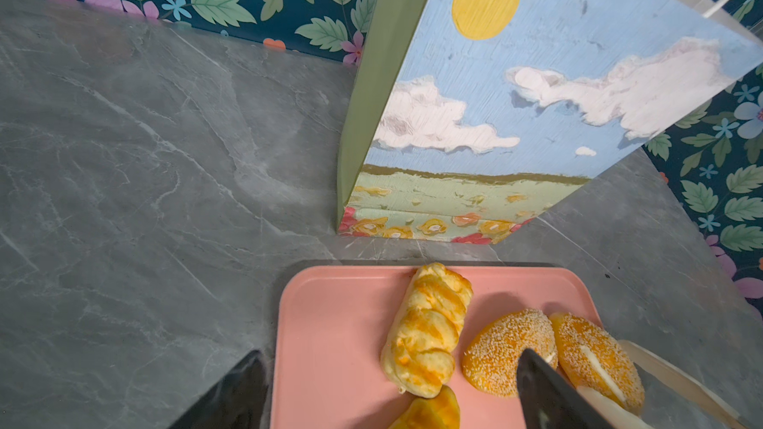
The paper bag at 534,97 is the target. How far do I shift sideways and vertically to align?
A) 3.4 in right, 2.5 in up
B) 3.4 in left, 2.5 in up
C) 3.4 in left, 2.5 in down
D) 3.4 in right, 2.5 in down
A
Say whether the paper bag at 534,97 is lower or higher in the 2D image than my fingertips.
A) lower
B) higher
B
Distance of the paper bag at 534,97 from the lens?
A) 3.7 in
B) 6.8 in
B
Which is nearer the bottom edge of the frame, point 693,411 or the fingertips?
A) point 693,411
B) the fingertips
A
